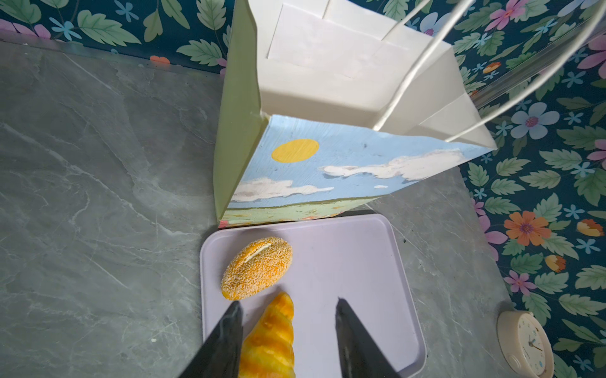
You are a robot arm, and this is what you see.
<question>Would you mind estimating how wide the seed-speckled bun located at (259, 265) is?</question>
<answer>about 2.4 in</answer>
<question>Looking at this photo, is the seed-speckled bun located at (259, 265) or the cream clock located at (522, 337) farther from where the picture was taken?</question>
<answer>the cream clock</answer>
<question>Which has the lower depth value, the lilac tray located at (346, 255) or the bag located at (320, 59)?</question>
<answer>the bag</answer>
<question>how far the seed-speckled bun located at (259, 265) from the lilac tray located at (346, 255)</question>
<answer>about 7.4 in</answer>
